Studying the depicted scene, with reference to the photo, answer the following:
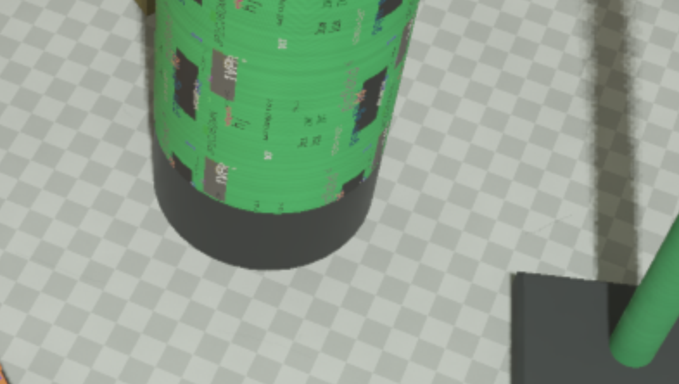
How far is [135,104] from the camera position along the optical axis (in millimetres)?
610

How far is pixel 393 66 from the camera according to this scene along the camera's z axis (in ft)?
1.644

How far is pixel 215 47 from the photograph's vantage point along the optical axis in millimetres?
474

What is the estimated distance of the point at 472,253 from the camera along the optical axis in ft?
1.928

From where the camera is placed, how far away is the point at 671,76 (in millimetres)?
649

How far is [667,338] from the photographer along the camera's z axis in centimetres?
55.9

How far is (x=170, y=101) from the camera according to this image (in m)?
0.519
